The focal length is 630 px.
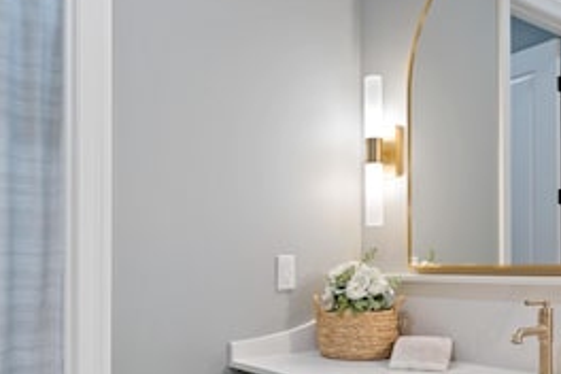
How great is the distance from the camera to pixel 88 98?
1.70 meters

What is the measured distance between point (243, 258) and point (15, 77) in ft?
4.22

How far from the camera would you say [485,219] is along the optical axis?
1.84 metres

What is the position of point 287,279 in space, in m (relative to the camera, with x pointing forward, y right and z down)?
(2.00, 0.02, 0.30)

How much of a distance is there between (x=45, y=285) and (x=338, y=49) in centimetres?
144

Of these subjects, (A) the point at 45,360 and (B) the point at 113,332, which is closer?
(B) the point at 113,332

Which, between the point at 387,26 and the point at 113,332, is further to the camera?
the point at 387,26

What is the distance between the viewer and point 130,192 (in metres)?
1.75

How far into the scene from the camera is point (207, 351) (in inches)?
71.6

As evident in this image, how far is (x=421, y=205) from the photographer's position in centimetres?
205

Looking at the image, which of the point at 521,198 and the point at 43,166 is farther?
the point at 43,166

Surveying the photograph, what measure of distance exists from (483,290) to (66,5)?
1.38 m

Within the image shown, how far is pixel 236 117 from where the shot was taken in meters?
1.97

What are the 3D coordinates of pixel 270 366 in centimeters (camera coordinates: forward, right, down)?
(173, -3, 51)

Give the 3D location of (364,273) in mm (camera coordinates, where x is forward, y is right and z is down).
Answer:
(1919, 260, 272)

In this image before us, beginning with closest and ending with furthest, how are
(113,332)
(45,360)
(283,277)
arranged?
(113,332) < (283,277) < (45,360)

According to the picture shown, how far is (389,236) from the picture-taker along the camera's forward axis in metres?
2.13

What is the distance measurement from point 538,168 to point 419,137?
46cm

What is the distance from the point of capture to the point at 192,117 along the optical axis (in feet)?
6.18

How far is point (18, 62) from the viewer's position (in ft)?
8.45

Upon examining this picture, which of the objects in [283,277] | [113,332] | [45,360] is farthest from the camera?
[45,360]

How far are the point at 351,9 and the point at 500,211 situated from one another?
3.08 ft

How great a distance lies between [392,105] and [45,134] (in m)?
1.37
